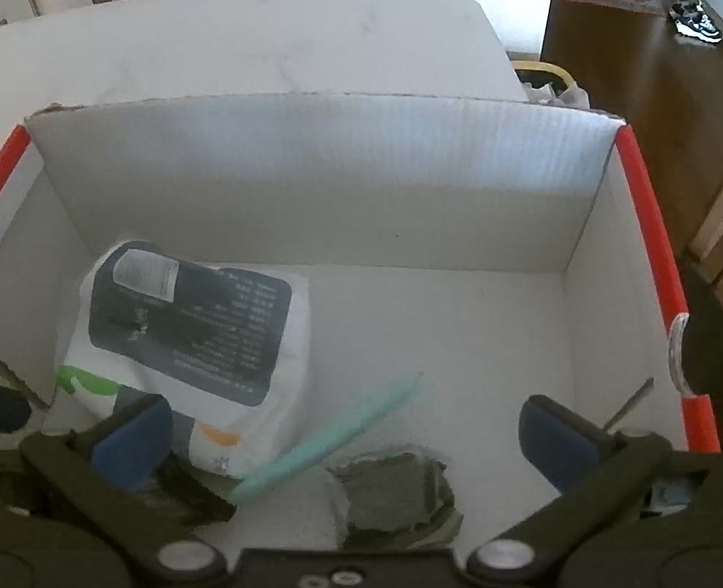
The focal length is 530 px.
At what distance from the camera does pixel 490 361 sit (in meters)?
0.262

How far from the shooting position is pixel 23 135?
0.215m

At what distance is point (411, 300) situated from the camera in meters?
0.281

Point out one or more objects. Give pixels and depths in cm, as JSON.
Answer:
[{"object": "black snack packet", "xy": [194, 493], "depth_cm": 20.5}]

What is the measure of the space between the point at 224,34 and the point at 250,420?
0.382 meters

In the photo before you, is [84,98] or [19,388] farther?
[84,98]

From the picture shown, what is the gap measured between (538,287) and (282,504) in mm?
172

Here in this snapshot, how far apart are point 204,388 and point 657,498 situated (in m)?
0.184

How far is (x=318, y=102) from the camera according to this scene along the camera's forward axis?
209 millimetres

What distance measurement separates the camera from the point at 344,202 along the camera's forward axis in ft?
0.831

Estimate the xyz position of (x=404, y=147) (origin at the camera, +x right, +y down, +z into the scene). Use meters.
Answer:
(0.019, -0.062, 0.224)

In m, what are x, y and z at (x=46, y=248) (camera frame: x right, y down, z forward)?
(-0.161, -0.022, 0.244)

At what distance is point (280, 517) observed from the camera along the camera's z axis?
221 millimetres

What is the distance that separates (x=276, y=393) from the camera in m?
0.220

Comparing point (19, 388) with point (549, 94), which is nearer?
point (19, 388)

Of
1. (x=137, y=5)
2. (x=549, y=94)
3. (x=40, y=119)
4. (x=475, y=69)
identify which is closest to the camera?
(x=40, y=119)

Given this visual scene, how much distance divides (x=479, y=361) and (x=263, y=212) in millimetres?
129

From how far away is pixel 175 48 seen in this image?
441mm
